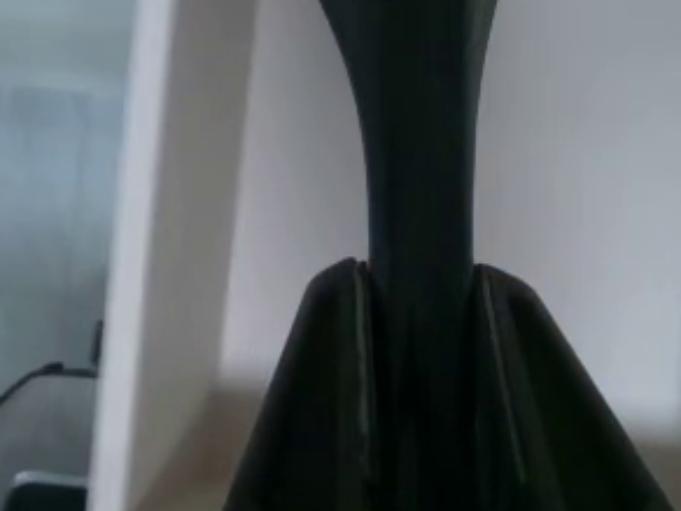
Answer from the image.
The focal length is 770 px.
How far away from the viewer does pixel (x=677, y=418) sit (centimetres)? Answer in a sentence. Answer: The estimated depth of pixel (x=677, y=418) from the camera is 48.1 cm.
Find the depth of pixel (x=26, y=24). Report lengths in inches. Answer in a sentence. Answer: Pixel (x=26, y=24) sits 23.1 in from the camera.
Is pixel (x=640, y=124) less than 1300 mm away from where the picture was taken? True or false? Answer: true
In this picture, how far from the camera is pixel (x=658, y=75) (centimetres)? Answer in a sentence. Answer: From the lens, pixel (x=658, y=75) is about 50.5 cm away.
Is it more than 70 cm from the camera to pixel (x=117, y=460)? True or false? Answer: false
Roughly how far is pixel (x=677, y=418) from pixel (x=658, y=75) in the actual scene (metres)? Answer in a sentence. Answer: Measured point to point, pixel (x=677, y=418) and pixel (x=658, y=75) are 0.227 m apart.
